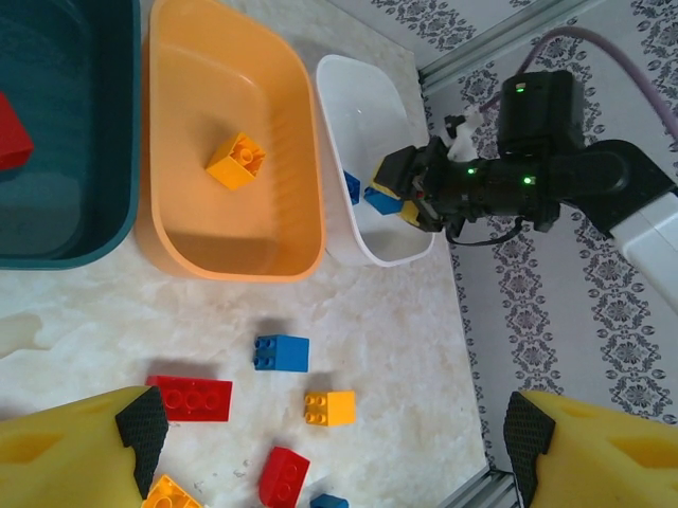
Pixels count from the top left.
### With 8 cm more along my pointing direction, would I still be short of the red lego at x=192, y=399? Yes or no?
Yes.

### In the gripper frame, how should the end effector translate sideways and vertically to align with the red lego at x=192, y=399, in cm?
left: 11.0, then down: 16.6

